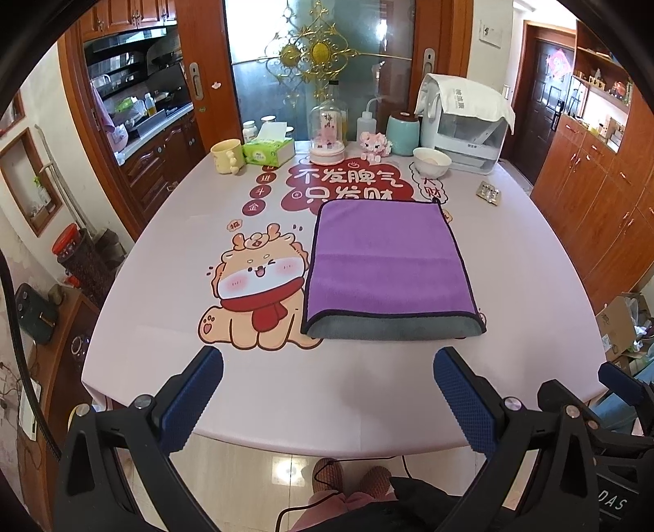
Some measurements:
Which one is more distant from the lens: point [505, 157] or point [312, 435]? Answer in JSON.
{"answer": "point [505, 157]"}
Is point [387, 333] nearer to the camera than point [236, 119], or the other way round? Answer in JSON.
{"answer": "point [387, 333]"}
Which is further off, point [146, 211] or point [167, 346]? Answer in JSON.
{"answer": "point [146, 211]"}
Roughly how far is point [312, 435] from point [387, 333] in the actual scene? Give it in inches. Answer in JSON.
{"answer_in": 7.0}
Kindly provide the distance between point [505, 157] and point [225, 404]. Give it in inches. Answer in JSON.
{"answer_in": 149.5}
Taking depth into account, what's the distance between point [146, 211] and point [236, 119]? Give it in inches. Answer in JSON.
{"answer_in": 39.3}
